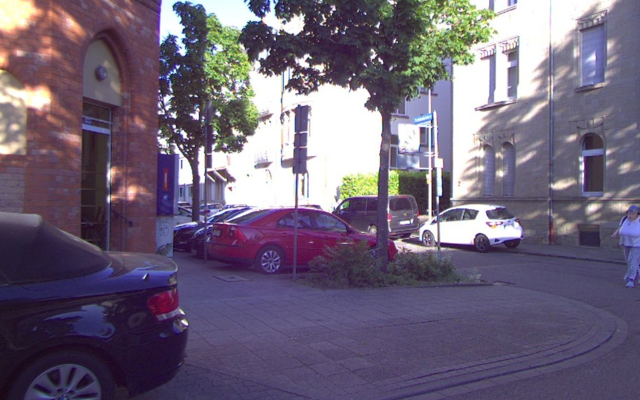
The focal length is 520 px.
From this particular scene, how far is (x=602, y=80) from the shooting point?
17541 millimetres

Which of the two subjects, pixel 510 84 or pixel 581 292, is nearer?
pixel 581 292

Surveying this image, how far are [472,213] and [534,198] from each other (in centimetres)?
325

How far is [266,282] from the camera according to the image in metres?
9.09

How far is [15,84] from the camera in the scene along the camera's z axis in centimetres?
634

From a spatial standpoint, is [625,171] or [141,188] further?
[625,171]

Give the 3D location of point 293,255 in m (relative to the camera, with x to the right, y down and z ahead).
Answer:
(-0.59, 1.15, 11.31)

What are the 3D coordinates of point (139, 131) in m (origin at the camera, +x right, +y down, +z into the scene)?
(-2.94, -1.07, 8.46)

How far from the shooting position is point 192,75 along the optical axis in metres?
20.3

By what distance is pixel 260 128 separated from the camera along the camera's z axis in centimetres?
4066

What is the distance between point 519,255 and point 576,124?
5899 mm

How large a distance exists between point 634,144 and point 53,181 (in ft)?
54.9

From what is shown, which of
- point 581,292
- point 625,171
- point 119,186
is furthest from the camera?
point 625,171

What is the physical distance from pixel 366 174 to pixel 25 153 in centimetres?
2451

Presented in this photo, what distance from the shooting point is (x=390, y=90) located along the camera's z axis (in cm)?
1114

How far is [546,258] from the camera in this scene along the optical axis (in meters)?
14.6

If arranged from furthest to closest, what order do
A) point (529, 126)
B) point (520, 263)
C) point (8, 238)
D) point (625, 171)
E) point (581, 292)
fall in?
point (529, 126) → point (625, 171) → point (520, 263) → point (581, 292) → point (8, 238)

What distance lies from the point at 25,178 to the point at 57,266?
368 cm

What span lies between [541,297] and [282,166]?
29.1m

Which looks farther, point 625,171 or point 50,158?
point 625,171

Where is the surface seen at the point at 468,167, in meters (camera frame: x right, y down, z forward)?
(6.30, -1.33, 22.33)

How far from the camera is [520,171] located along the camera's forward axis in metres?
20.1

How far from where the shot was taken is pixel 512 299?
8.49 metres
